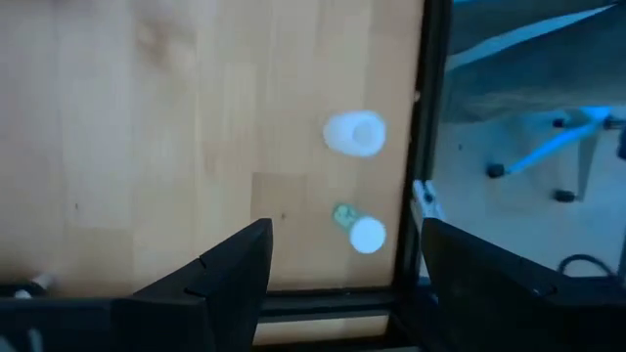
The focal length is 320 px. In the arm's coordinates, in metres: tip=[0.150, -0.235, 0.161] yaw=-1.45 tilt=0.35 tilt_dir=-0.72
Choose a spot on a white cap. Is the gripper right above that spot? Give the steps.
White cap: pixel (368, 234)
Where the gripper would land: (275, 178)
Offset right in the image: about 0.059 m
Offset up in the image: about -0.037 m
Image right, in the arm's axes = (cos(yaw), sin(yaw)) = (cos(-1.45), sin(-1.45)) = (0.121, -0.993)
Image up, in the arm's axes = (-sin(yaw), cos(yaw)) = (0.993, 0.121)
Move = offset right * image right + offset up * image up = 0.059 * (0.121, -0.993) + (-0.037) * (0.993, 0.121) = (-0.030, -0.063) m
Target = tip + move = (0.150, -0.235) + (-0.030, -0.063) = (0.120, -0.298) m
Distance to move = sqrt((-0.030)^2 + (-0.063)^2) = 0.070 m
Lined up (within 0.02 m)? 0.070 >= 0.02, so no
